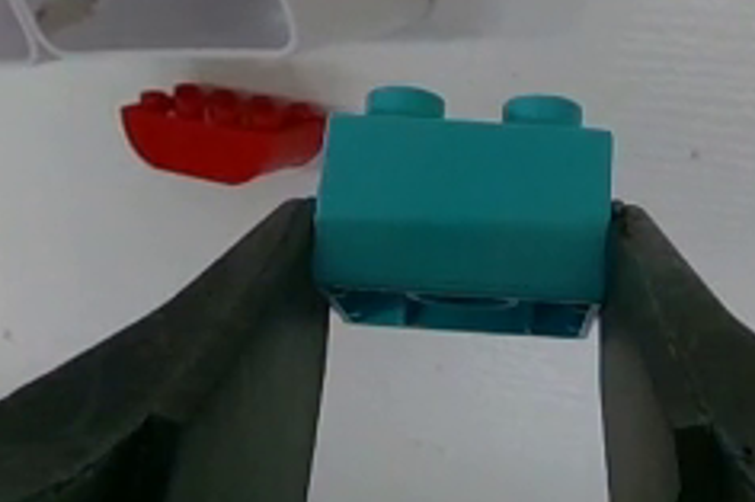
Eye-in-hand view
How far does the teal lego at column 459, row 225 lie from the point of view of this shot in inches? 5.3 in.
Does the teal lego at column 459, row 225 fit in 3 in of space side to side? Yes.
